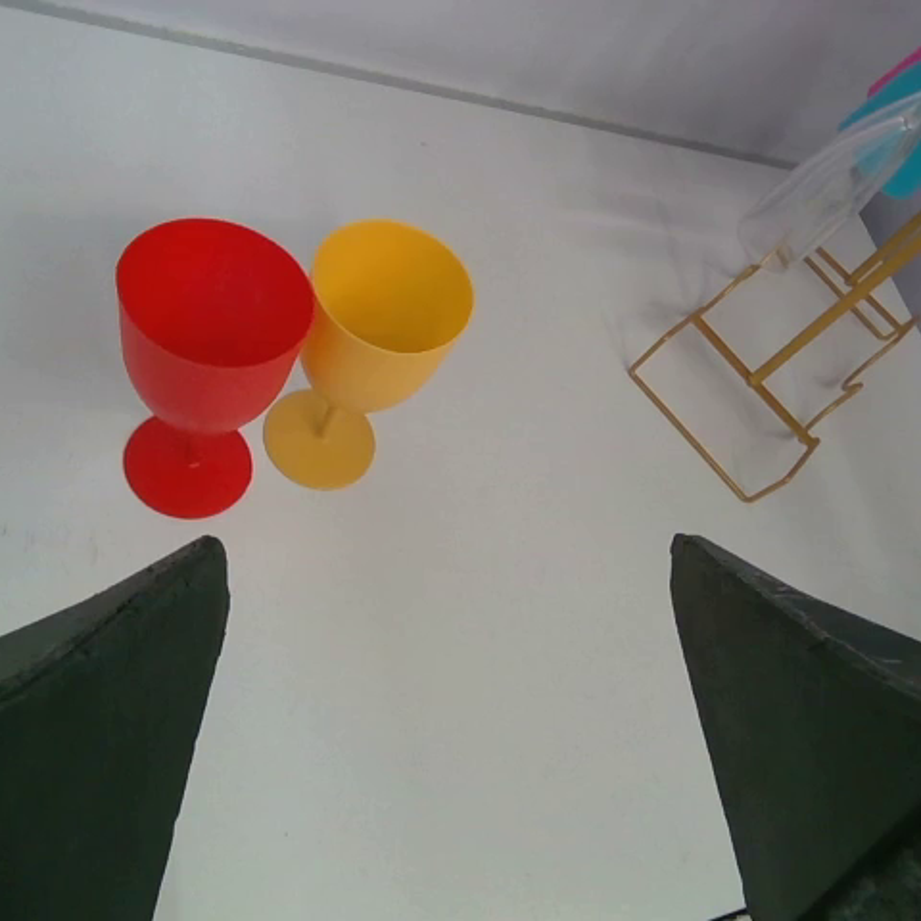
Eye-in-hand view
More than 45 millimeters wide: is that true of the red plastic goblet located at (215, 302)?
Yes

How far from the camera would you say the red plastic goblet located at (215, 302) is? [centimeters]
Depth: 36.9 centimeters.

